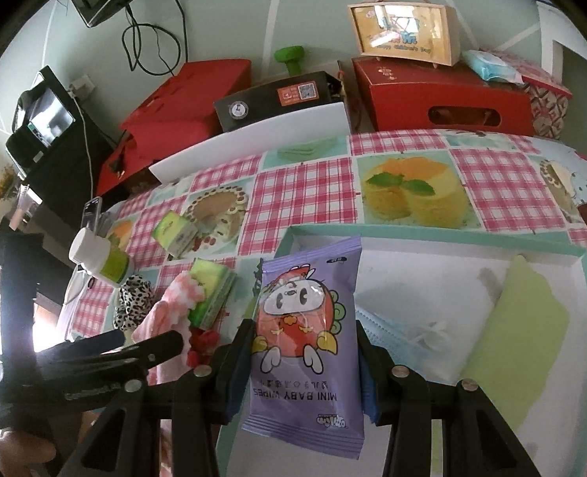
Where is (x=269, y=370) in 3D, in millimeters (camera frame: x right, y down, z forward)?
(-11, 55, 90)

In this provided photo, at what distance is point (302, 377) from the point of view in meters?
0.083

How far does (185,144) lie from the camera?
0.393m

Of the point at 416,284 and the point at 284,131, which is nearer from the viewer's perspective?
the point at 416,284

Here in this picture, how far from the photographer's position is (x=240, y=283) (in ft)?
0.733

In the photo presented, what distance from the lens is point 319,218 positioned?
0.773 feet

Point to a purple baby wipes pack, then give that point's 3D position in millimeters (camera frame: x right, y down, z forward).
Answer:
[306,318], at (5, 33, 96)

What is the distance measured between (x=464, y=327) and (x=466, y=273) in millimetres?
44

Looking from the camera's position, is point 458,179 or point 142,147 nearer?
point 458,179

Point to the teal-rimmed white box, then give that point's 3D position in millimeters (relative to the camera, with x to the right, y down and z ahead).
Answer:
(431, 243), at (107, 2, 166)

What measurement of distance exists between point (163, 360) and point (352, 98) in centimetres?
59.0

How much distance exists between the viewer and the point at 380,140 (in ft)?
0.899

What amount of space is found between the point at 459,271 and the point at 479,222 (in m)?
0.061

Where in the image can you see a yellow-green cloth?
[521,330]

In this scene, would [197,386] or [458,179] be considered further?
[458,179]

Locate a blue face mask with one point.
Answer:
[404, 330]

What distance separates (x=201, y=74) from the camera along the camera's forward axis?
441 mm

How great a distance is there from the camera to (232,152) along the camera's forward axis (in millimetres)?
388

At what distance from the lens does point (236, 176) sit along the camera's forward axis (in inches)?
12.80

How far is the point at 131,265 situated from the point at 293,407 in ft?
1.079

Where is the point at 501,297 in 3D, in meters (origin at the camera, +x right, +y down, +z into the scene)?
(0.159, 0.040, 0.129)
